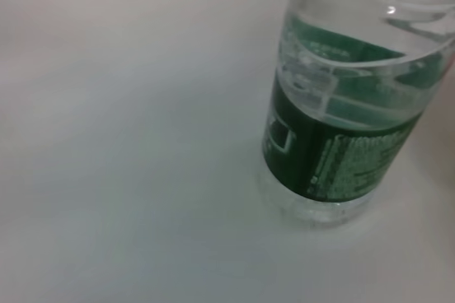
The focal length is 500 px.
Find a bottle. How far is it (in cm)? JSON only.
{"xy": [364, 63], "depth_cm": 16.0}
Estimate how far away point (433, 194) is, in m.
0.261
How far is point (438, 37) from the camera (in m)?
0.156
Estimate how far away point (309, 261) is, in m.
0.243
